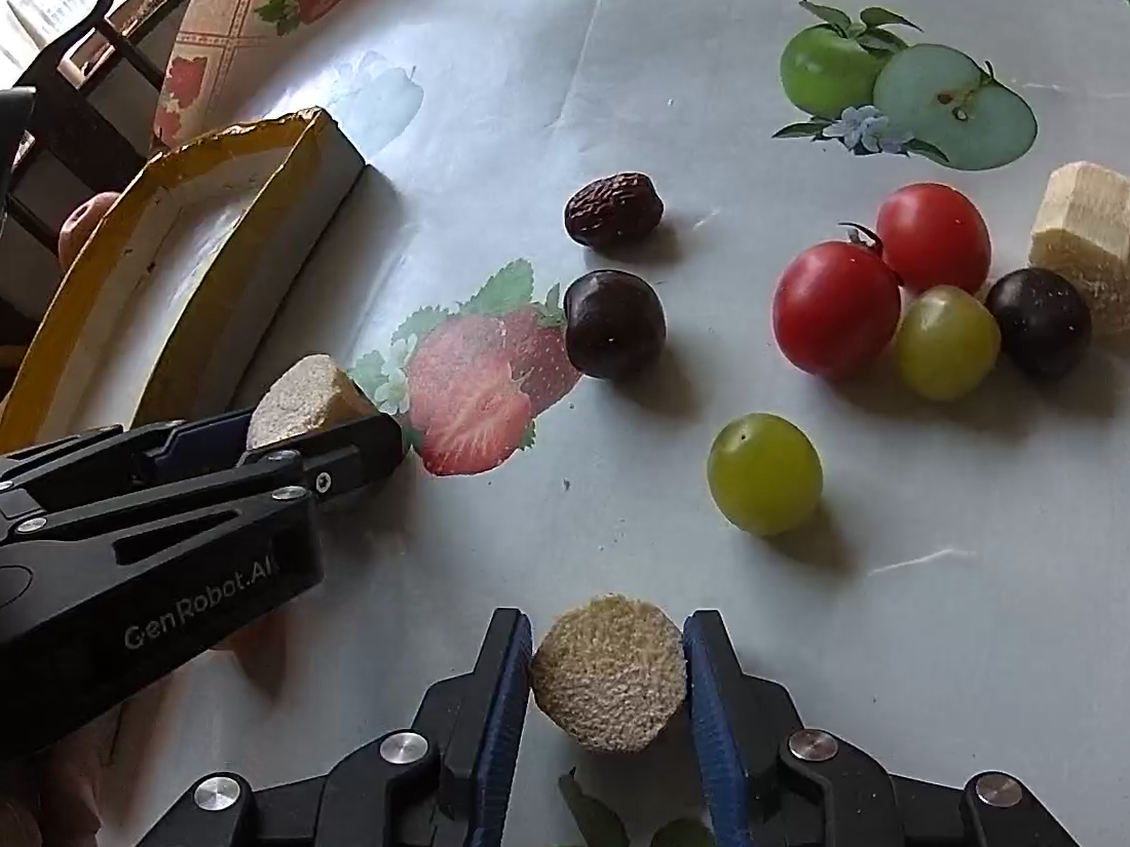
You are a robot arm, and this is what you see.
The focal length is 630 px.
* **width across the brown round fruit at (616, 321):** 24 mm
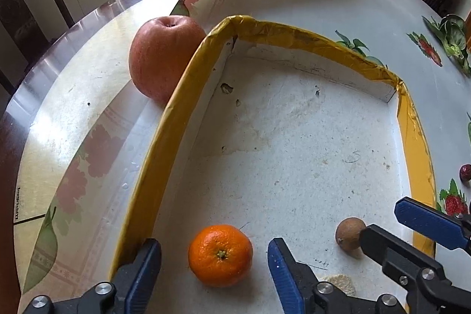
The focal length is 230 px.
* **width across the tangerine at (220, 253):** 34 mm
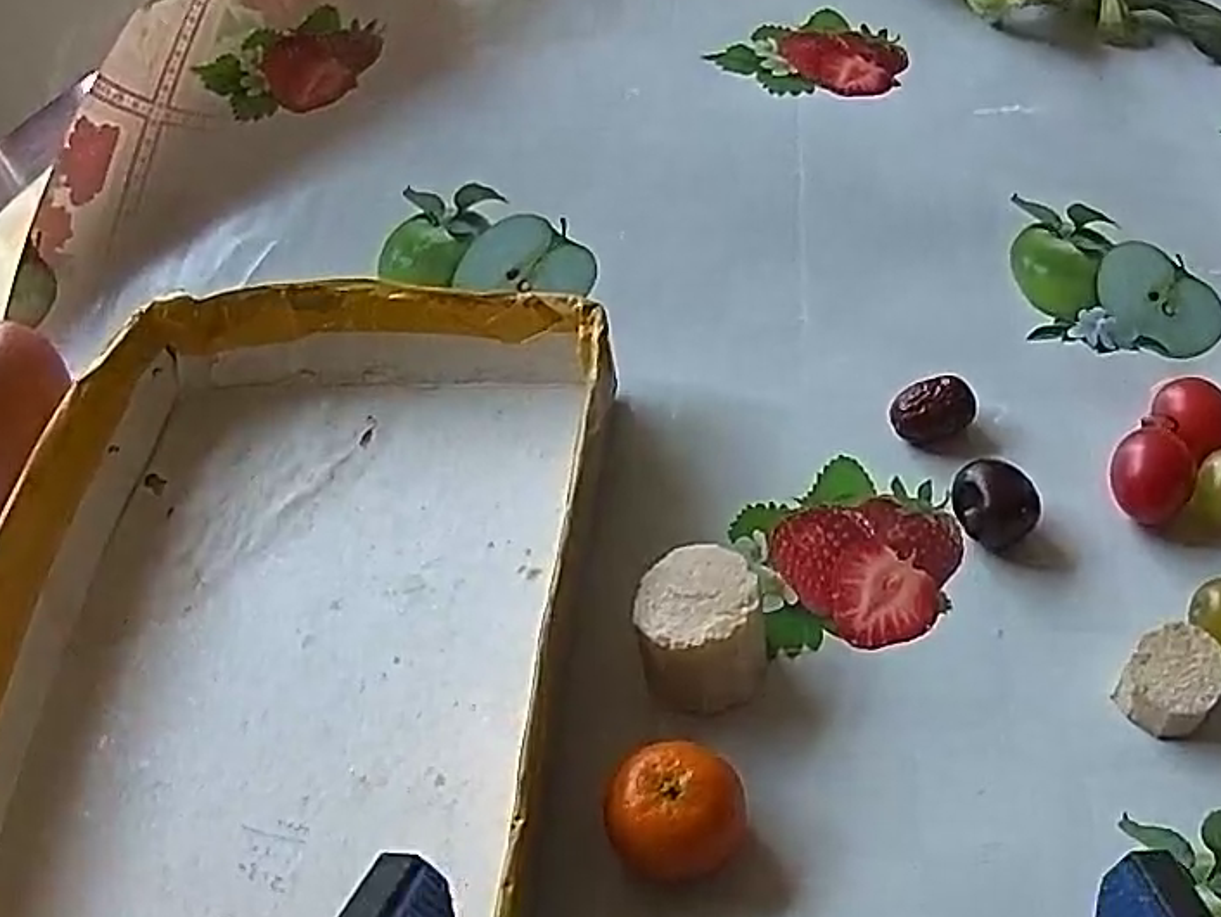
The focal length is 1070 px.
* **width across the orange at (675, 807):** 35 mm
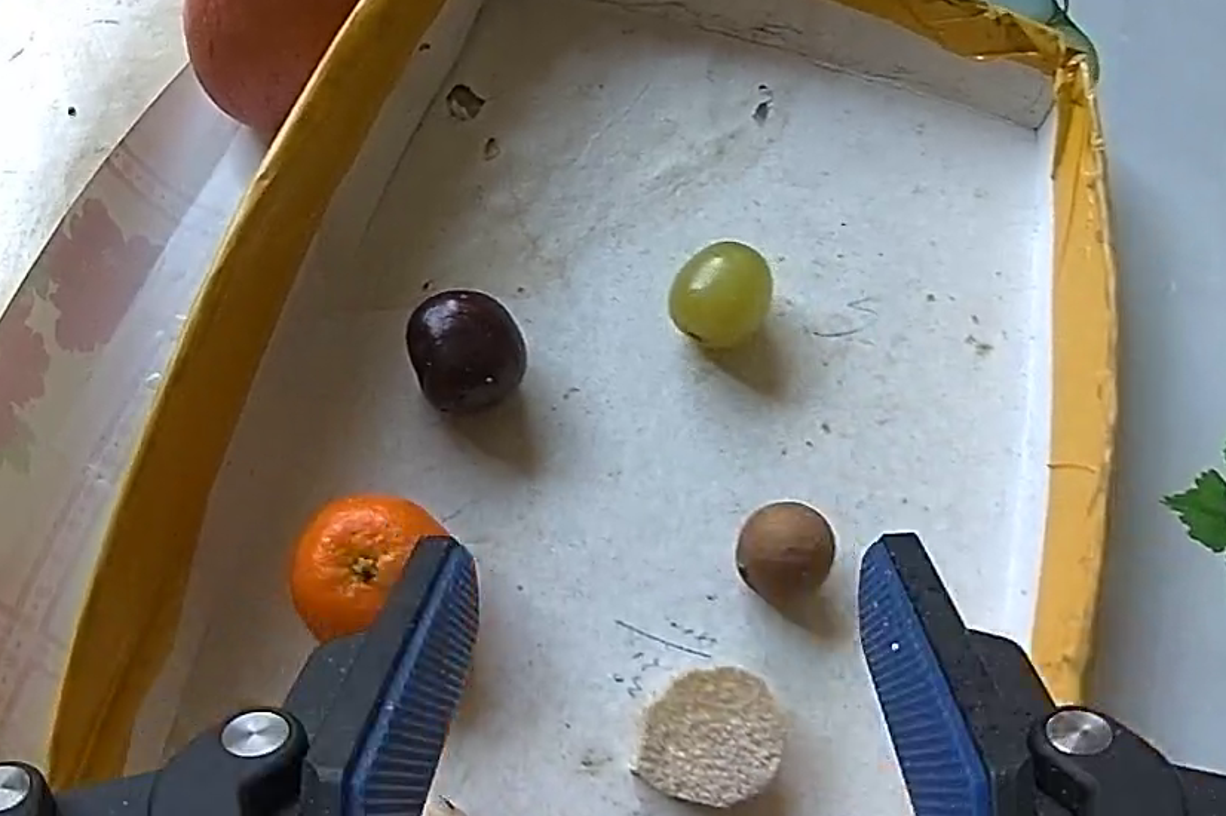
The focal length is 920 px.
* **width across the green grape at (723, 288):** 23 mm
